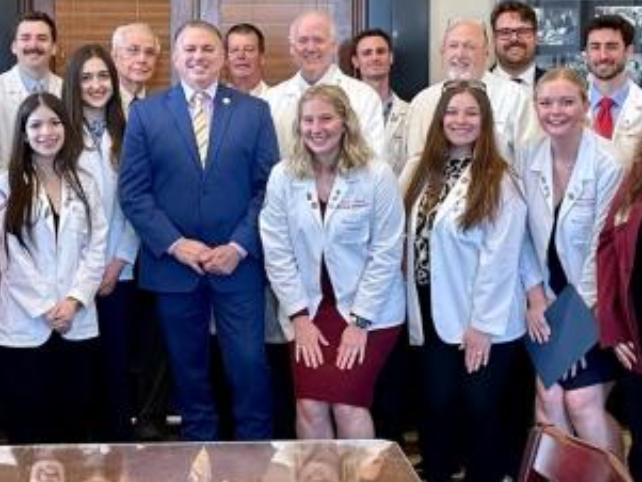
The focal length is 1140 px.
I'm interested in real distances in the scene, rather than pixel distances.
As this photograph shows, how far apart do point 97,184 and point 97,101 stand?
0.31 metres

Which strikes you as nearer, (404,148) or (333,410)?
(333,410)

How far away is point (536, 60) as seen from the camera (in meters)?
5.56

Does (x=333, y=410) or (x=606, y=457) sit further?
(x=333, y=410)

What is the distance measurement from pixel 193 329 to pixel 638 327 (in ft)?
4.51

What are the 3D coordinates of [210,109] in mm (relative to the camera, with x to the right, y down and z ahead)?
(-366, -434, 3755)

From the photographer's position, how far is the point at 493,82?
4.31 m

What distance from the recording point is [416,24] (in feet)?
17.9

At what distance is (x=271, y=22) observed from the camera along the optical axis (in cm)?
550

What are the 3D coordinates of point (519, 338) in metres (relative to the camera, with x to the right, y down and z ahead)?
(0.60, 0.30, 3.63)

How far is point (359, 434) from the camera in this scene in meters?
3.63

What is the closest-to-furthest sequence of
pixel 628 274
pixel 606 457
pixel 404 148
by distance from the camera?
pixel 606 457 → pixel 628 274 → pixel 404 148

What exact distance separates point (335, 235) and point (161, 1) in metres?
2.36

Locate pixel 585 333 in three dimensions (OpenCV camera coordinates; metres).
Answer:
(0.78, 0.27, 3.56)

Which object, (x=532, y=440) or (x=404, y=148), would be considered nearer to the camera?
(x=532, y=440)

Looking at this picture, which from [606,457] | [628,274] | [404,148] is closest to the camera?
[606,457]

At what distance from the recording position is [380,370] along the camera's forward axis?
3.74 m

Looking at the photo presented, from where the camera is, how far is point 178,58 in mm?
3819

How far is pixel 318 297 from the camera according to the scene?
3589mm

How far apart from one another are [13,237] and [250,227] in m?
0.76

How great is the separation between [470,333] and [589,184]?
59 cm

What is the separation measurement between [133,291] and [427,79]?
2.14 metres

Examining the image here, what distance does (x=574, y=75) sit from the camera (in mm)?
3612
